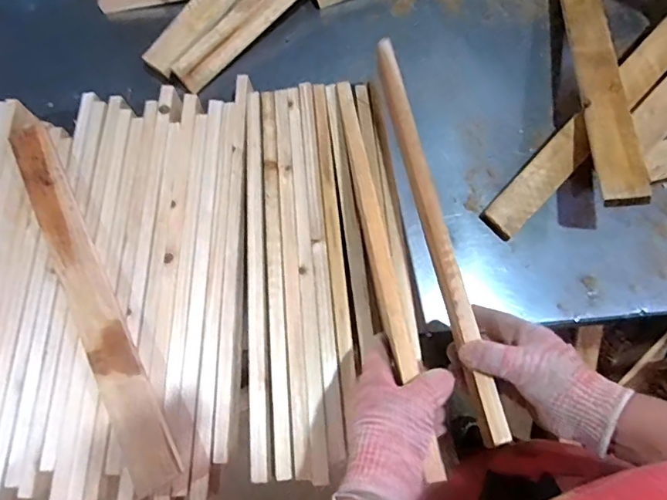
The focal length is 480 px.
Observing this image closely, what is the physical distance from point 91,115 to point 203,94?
0.526ft

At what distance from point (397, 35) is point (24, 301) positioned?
0.654 meters

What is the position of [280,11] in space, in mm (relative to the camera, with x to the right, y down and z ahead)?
(-83, -372, 753)

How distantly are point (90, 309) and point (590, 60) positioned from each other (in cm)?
74.3

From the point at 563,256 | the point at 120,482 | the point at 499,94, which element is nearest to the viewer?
the point at 120,482

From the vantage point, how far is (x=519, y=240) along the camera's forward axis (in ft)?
2.170

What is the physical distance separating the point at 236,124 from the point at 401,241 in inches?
10.98

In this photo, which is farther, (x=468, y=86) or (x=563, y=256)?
(x=468, y=86)

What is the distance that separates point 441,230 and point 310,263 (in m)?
0.167

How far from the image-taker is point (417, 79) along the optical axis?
2.402ft

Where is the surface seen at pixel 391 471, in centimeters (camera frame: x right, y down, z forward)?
(4.4, 16.9, 36.6)

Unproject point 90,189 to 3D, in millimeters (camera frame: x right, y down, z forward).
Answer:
(-321, -80, 636)

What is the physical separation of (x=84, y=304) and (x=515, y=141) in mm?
623

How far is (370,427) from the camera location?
1.269 feet

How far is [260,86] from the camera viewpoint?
2.444 feet

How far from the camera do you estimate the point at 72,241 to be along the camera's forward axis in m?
0.600

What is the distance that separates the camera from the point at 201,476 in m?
0.515

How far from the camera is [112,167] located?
651 mm

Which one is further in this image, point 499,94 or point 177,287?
point 499,94

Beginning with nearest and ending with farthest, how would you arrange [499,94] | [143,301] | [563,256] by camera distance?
[143,301], [563,256], [499,94]

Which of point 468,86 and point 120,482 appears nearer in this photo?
point 120,482

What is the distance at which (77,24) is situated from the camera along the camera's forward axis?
0.835 m

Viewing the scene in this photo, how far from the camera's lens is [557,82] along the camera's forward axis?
754mm
